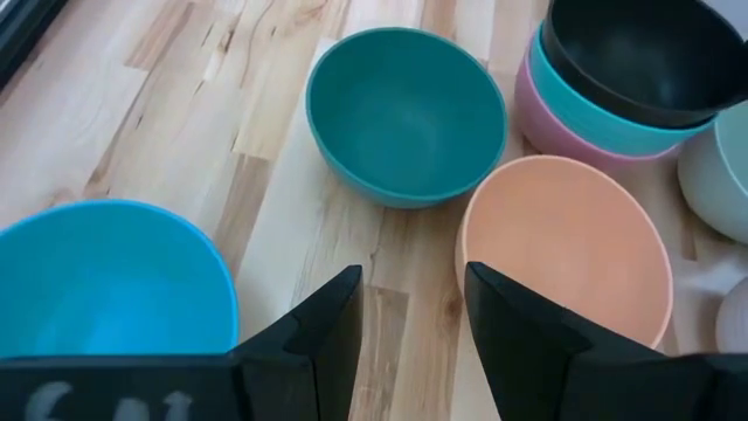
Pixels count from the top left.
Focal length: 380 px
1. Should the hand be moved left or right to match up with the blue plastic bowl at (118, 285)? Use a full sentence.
Relative to my fingers, the blue plastic bowl at (118, 285) is on my left.
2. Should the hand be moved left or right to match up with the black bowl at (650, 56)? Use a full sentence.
Relative to my fingers, the black bowl at (650, 56) is on my right.
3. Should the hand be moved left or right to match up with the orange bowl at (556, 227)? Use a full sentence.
Relative to my fingers, the orange bowl at (556, 227) is on my right.
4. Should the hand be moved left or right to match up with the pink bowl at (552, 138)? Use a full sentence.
Relative to my fingers, the pink bowl at (552, 138) is on my right.
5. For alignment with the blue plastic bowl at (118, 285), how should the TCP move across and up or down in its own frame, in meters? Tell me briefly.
Move 0.184 m left and 0.076 m down.
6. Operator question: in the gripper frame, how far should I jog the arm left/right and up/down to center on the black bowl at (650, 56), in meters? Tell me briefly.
Move 0.226 m right and 0.073 m up.
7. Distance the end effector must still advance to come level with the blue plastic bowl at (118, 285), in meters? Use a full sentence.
The forward distance from the fingertips along the gripper's axis to the blue plastic bowl at (118, 285) is 0.123 m.
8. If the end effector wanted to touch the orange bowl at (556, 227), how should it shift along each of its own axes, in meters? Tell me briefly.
Shift 0.137 m right, 0.061 m down and 0.193 m forward.
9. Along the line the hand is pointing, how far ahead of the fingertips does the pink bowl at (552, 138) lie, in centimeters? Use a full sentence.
For the fingertips to be even with the pink bowl at (552, 138), the arm must advance 22.0 cm.
